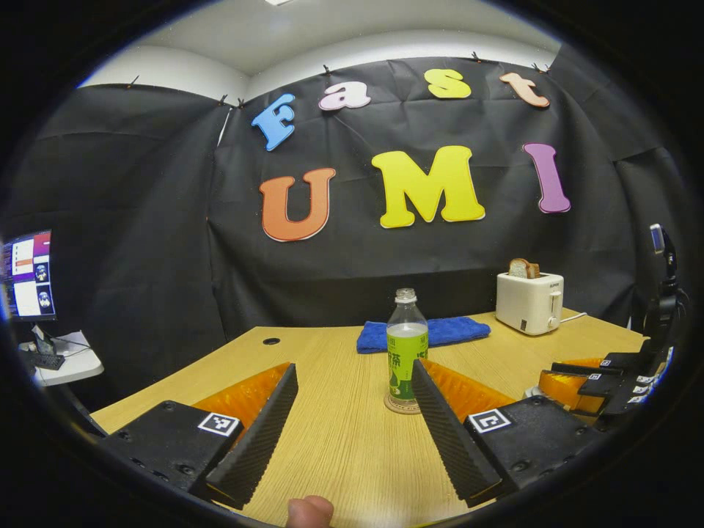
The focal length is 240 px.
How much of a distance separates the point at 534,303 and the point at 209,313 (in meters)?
1.033

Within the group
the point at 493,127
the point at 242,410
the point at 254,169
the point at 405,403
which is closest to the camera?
the point at 242,410

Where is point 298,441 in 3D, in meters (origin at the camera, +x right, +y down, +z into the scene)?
(-0.069, 0.255, 0.210)

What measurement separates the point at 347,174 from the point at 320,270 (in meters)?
0.372

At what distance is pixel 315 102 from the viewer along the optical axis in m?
0.787

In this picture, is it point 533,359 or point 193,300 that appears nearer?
point 533,359

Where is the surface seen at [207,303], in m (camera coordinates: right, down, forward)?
(-0.550, 0.167, 0.762)

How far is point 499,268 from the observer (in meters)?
0.620

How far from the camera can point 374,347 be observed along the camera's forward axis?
490 millimetres

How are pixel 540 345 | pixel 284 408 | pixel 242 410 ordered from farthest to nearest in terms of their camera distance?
pixel 540 345
pixel 284 408
pixel 242 410

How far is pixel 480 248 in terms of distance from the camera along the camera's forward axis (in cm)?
62.7

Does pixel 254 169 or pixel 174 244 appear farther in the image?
pixel 254 169

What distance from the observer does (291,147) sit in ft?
2.608

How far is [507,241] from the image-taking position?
614mm

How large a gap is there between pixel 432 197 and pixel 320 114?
2.035 feet

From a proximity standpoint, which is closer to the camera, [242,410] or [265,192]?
[242,410]

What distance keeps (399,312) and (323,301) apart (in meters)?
0.455

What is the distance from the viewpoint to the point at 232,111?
916mm

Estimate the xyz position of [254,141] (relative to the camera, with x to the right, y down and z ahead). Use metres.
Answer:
(-0.432, -0.620, 0.840)

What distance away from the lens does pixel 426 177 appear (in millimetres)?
658

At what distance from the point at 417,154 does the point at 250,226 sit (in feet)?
2.103

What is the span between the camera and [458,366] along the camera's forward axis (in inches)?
14.80

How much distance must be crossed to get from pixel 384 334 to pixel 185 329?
697 millimetres
